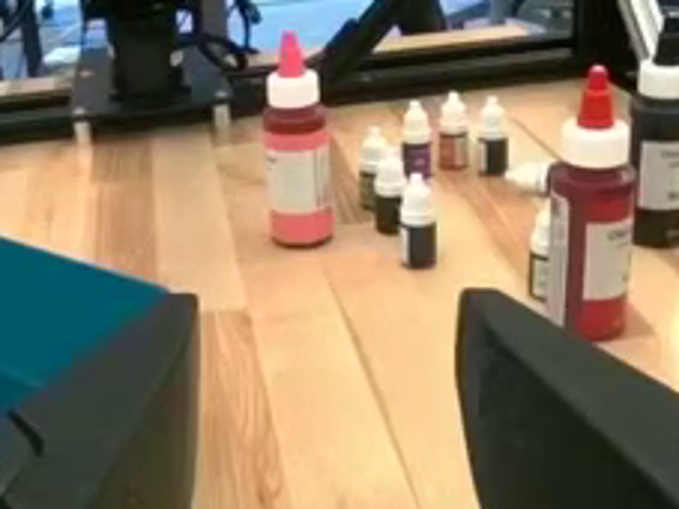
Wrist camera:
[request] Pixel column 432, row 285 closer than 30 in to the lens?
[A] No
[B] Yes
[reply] B
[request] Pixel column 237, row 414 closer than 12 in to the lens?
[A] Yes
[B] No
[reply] B
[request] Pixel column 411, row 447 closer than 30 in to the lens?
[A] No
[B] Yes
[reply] B
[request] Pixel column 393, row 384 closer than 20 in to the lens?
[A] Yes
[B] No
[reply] A
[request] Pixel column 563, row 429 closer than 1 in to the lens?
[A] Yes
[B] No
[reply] B
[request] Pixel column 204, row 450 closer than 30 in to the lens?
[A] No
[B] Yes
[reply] B
